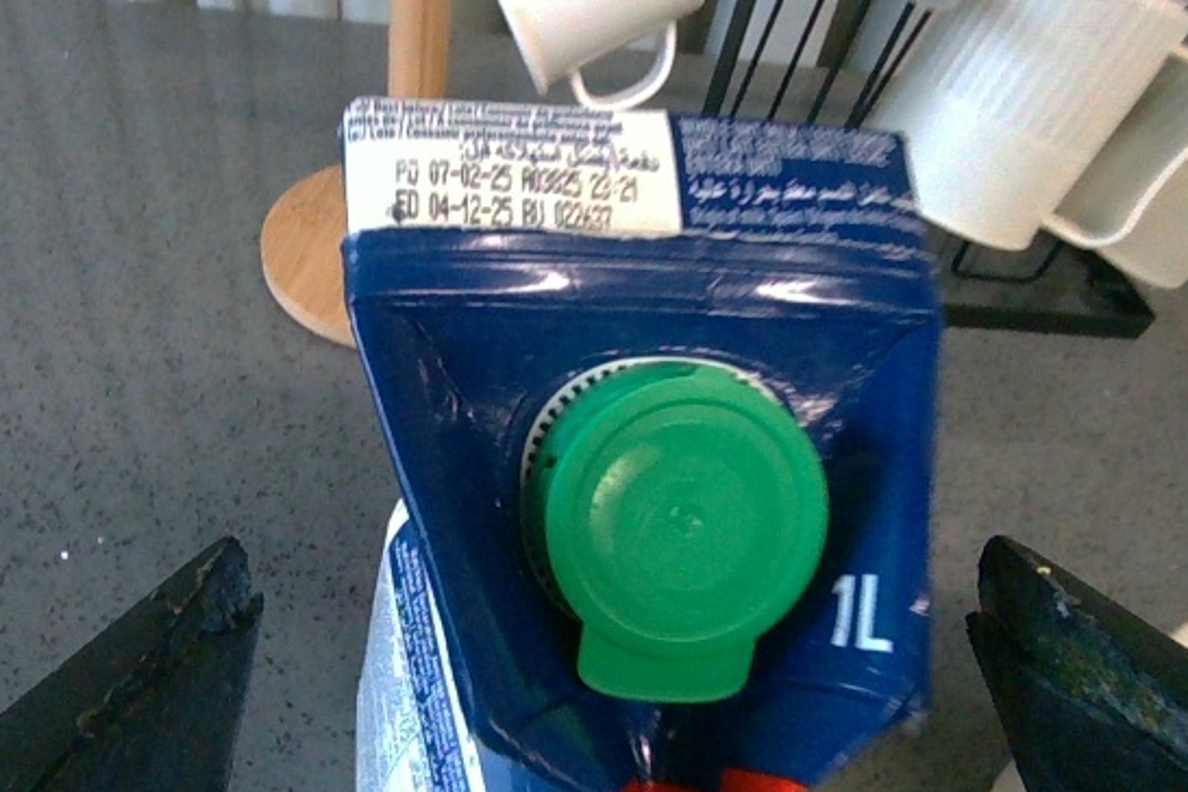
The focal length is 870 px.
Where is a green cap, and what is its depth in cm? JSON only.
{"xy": [677, 518], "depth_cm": 8.1}
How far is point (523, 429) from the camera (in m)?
0.086
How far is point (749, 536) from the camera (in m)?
0.082
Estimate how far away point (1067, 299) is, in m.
0.427
